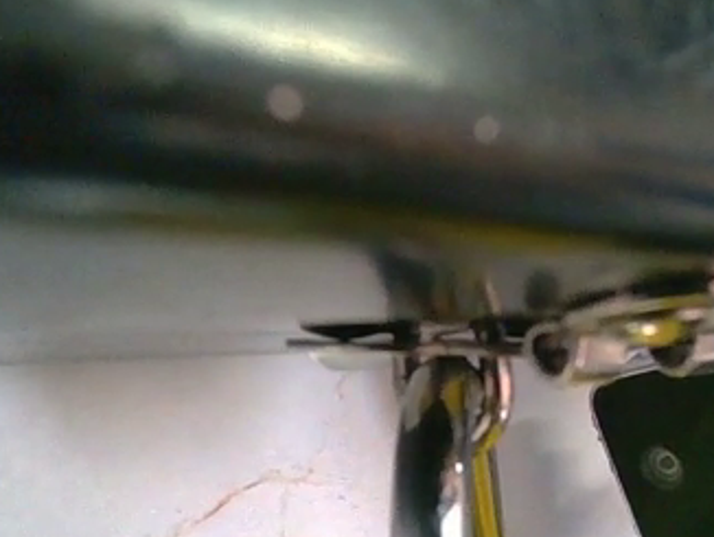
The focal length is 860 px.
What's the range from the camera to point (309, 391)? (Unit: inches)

5.7

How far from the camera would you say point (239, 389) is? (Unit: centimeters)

13.5

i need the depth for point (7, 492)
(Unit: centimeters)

11.1

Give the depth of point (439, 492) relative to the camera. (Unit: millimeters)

60

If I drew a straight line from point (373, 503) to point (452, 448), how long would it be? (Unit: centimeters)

9.7

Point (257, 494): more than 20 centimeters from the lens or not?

No

